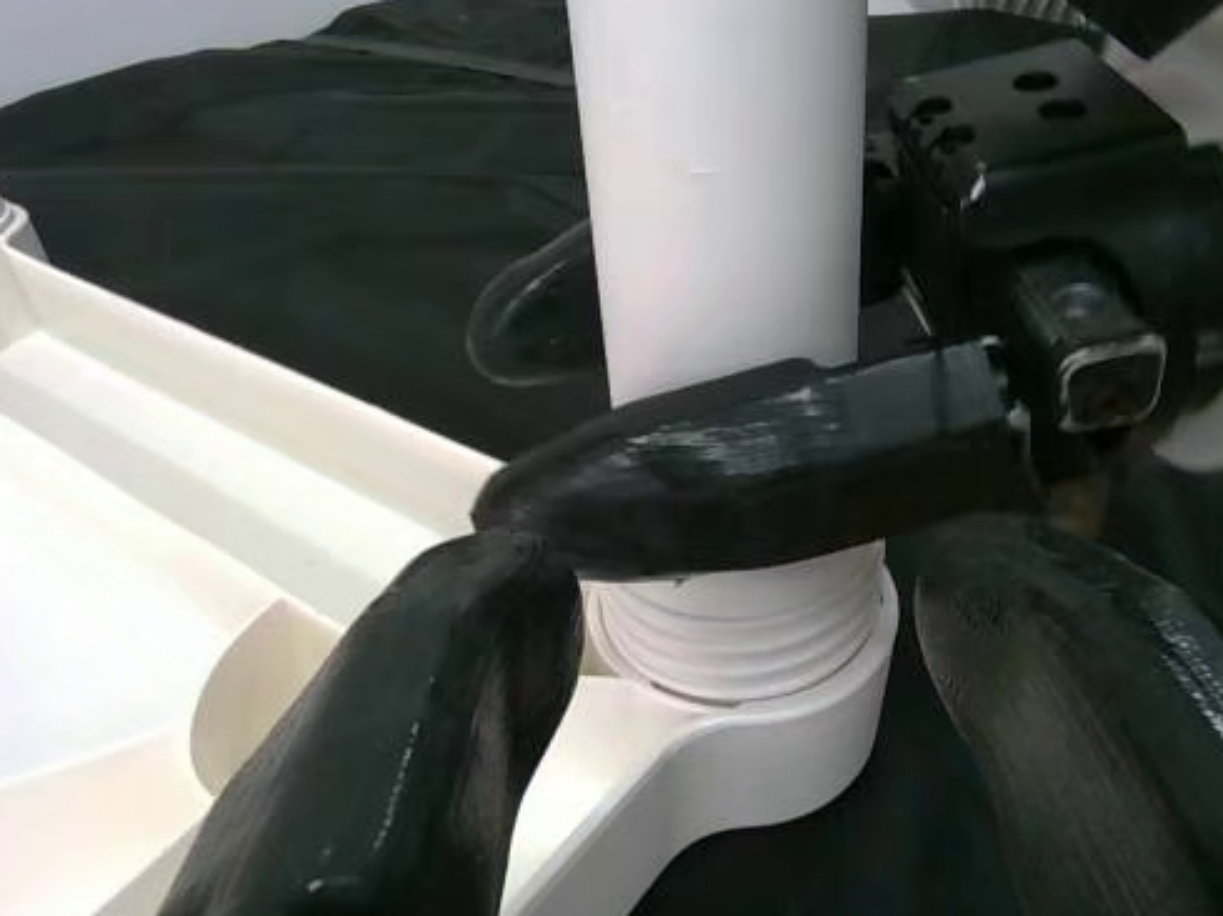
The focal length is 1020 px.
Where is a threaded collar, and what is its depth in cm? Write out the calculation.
Location: (739, 631)
Edge pixels: (599, 654), (877, 614)
Span in pixels = √((877 − 599)² + (654 − 614)²) = 281 px
Real span ≈ 4.9 cm
Depth = focal length × real span / span in pixels = 1020 × 4.9 / 281 = 17.8 cm
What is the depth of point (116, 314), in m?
0.300
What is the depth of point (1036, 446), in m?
0.120
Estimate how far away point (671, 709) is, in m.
0.175
